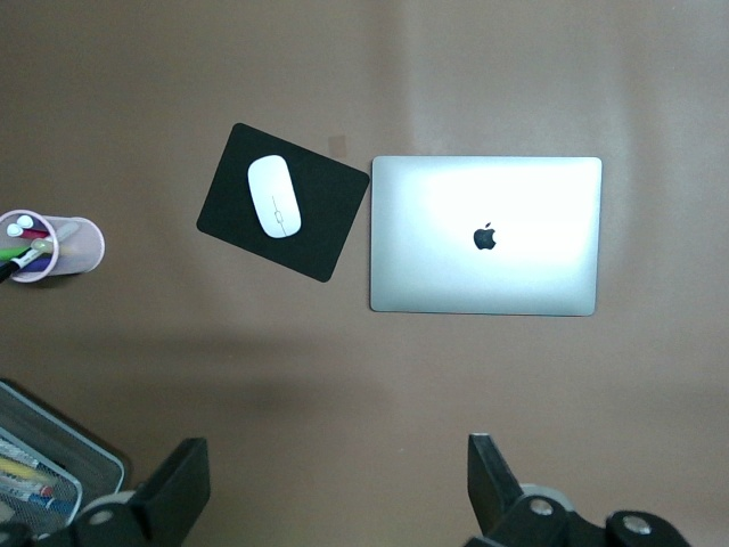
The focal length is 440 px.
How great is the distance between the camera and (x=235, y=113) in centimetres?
61.7

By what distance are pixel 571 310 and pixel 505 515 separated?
0.54m

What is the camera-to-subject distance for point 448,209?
0.60 meters

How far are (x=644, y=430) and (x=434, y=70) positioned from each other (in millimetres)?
569

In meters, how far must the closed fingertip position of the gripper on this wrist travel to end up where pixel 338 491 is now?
0.54

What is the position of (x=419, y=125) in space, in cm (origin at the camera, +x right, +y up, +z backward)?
(7.0, 20.7, -59.9)

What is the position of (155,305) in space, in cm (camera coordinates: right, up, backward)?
(-31.2, -4.1, -64.5)

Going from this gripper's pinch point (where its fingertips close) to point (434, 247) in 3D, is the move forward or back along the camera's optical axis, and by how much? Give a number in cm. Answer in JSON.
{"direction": "forward", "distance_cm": 43.7}

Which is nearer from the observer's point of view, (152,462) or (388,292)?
(388,292)

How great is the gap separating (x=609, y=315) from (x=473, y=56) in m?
0.39

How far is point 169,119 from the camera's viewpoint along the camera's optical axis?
2.050ft

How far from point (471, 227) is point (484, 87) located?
0.19 metres

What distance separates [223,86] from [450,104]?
1.038 feet

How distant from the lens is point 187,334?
0.64m

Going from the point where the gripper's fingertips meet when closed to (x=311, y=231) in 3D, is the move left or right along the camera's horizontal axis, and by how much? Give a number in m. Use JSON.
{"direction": "left", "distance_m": 0.069}

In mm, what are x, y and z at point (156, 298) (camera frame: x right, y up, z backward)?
(-310, -29, -644)

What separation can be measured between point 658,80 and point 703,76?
0.05 meters

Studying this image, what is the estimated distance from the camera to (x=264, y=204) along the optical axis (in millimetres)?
600

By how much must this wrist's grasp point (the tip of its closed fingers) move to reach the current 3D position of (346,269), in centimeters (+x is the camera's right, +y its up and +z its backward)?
(-1.9, 7.5, -45.5)

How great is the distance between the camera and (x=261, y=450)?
0.65 metres

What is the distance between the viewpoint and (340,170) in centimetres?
61.1

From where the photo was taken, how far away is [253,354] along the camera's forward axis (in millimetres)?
638

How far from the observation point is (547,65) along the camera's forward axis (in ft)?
1.90
